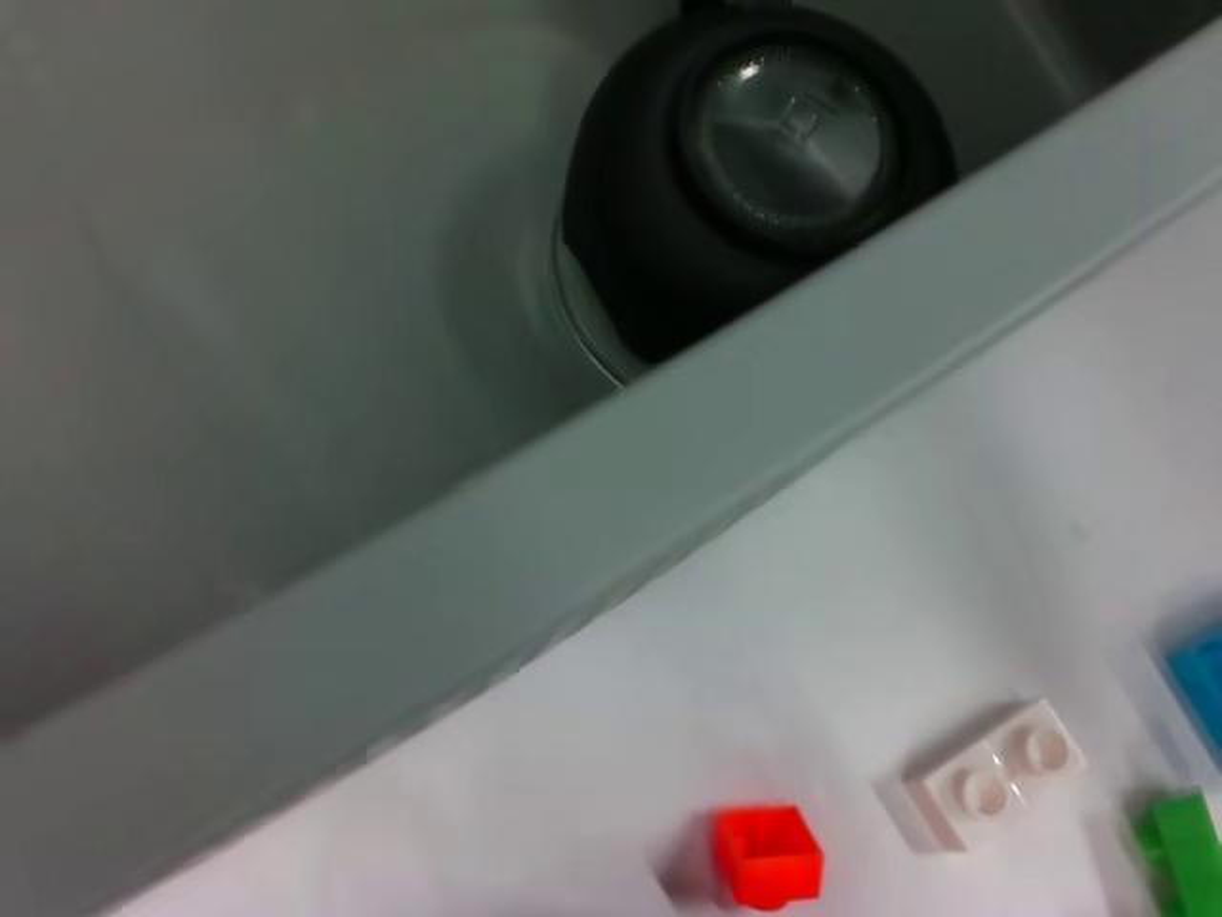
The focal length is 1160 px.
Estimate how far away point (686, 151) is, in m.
0.202
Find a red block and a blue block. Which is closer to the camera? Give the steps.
Red block: pixel (766, 851), depth ≈ 20.9 cm
Blue block: pixel (1194, 663), depth ≈ 23.4 cm
Compare the depths: 20.9 < 23.4
Closer: red block
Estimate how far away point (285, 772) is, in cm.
6.4
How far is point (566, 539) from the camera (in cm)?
7.1
